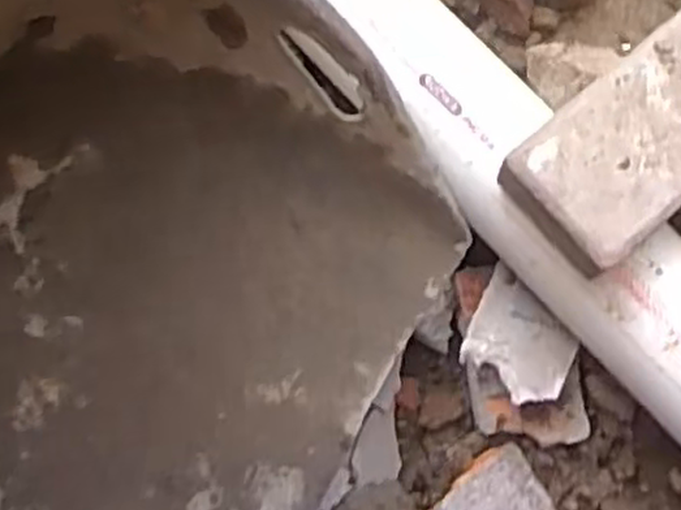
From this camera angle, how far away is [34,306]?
0.58m

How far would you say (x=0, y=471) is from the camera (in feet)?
1.79

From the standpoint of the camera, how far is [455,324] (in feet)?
2.60

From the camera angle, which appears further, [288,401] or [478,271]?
[478,271]

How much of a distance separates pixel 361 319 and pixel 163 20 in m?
0.26

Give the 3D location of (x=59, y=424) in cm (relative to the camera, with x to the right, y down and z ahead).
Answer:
(-17.6, 10.5, 57.1)

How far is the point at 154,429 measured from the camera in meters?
0.59

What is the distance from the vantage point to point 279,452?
24.49 inches

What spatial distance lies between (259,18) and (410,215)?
196mm

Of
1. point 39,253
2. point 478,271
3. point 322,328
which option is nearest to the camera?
point 39,253

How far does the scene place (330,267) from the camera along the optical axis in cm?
65.3

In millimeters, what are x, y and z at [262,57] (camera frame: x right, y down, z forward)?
(-56, -143, 607)

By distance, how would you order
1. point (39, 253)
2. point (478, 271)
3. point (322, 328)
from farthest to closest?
point (478, 271), point (322, 328), point (39, 253)

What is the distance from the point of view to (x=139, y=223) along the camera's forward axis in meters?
0.61

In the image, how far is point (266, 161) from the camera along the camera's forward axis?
2.097 ft

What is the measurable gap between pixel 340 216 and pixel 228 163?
0.10 meters

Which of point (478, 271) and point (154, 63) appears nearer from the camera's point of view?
point (154, 63)

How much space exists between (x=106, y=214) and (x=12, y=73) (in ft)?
0.36

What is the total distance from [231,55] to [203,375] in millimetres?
225

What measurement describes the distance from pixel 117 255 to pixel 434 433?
0.33 m

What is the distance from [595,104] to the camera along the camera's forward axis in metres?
0.58

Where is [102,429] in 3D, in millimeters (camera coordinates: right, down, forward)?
(-151, 110, 580)
